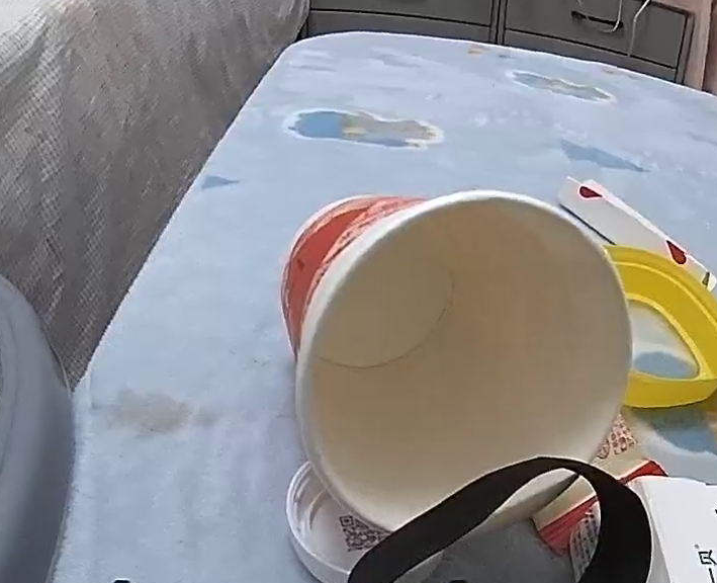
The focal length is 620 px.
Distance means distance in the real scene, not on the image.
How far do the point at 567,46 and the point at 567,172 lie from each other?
50.11 inches

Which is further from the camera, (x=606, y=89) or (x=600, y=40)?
(x=600, y=40)

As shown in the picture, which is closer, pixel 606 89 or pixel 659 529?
pixel 659 529

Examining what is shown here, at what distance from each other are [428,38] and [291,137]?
0.292m

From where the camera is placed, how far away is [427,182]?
0.301 meters

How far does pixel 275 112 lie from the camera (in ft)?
1.226

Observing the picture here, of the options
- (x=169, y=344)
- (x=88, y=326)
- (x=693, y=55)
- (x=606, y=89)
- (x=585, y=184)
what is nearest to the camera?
(x=169, y=344)

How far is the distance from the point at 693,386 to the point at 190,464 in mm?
160

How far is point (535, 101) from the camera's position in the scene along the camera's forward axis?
43.0cm

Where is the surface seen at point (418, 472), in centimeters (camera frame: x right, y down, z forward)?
(1.2, 3.6, 12.1)

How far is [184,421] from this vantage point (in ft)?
0.560

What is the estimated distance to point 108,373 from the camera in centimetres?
18.5

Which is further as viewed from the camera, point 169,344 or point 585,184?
point 585,184

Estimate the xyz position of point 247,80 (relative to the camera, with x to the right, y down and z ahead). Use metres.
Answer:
(-0.187, -0.391, 1.078)

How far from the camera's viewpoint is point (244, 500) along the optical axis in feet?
0.493

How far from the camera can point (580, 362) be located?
125mm

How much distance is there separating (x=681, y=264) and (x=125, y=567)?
235 mm

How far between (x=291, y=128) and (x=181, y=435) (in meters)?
0.230

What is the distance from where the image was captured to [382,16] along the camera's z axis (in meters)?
1.438

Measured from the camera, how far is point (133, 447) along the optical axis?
16.2 centimetres

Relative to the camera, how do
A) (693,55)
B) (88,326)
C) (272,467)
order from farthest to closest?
1. (693,55)
2. (88,326)
3. (272,467)

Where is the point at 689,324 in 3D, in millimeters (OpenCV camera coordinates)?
(128, 5, 219)

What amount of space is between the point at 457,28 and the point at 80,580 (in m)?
1.524
